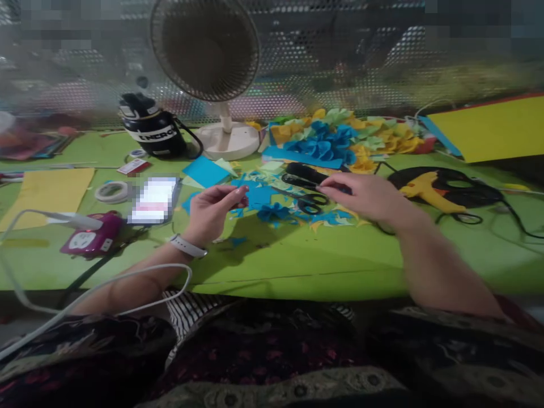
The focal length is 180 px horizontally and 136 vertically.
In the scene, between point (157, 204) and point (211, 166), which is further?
point (211, 166)

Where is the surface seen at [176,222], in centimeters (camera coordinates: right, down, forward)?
(-19.4, 5.0, 34.2)

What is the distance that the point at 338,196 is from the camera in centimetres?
26.2

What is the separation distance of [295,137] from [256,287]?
47.9 centimetres

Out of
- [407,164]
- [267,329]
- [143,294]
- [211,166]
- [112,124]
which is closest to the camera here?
[143,294]

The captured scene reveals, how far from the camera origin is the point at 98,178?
1.364 feet

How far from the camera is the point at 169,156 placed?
44.7cm

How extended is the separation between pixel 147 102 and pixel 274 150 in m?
0.314

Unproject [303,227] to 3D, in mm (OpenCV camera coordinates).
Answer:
(60, 60, 344)

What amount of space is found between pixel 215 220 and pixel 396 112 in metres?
0.696

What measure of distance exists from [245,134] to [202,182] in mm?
221

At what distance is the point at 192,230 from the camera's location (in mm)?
241

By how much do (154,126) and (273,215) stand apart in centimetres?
38.6

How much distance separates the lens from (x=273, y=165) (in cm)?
45.5

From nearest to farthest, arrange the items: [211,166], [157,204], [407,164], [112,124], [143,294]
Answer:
[143,294]
[157,204]
[211,166]
[407,164]
[112,124]

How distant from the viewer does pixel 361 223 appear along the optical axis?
1.162 ft

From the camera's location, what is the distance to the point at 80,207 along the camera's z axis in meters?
0.356

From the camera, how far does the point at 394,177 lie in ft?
1.452

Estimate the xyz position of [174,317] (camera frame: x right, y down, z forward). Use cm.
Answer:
(-24.1, 37.2, 41.1)

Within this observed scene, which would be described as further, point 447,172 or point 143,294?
point 447,172

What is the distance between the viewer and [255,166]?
46.0 centimetres

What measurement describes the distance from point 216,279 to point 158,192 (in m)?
0.279
